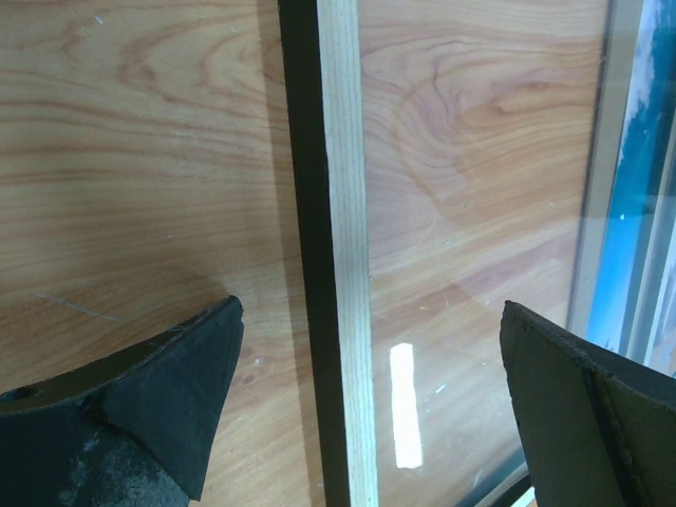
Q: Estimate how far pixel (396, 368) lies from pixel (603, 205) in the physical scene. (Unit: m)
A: 0.198
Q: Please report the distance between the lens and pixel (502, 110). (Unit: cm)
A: 21.5
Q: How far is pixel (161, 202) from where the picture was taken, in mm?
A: 133
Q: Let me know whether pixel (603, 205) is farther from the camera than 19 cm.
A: yes
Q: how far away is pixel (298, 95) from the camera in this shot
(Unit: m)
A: 0.142
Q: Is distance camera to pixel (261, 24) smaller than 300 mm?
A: yes
